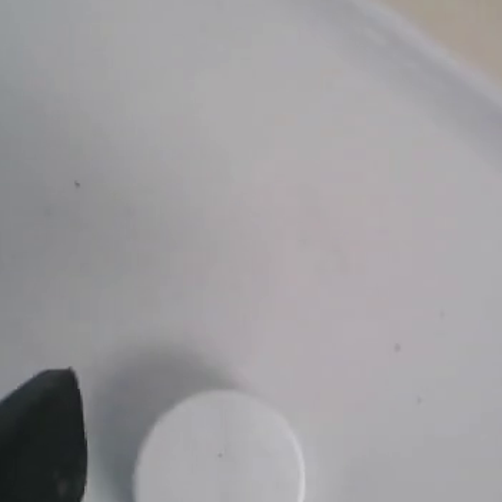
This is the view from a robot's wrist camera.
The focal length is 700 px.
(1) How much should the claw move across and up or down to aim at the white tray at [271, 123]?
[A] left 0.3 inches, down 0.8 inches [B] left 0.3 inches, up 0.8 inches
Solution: B
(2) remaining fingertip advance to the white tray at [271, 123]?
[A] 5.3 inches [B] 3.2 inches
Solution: A
